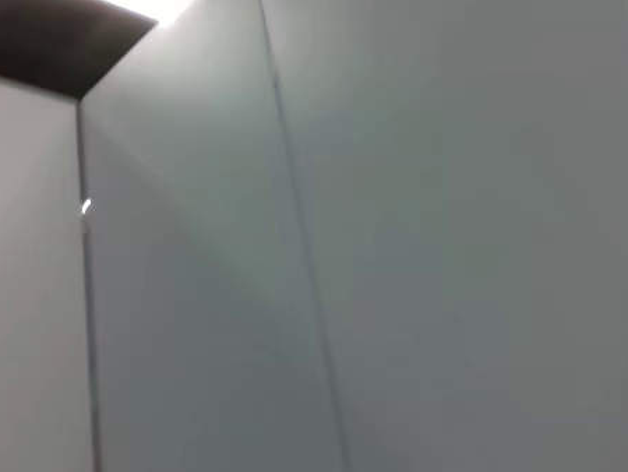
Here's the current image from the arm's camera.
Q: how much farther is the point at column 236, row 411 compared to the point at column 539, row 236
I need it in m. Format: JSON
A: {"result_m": 0.220}
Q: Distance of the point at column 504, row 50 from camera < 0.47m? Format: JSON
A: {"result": false}
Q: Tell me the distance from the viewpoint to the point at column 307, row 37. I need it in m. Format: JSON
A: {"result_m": 0.783}
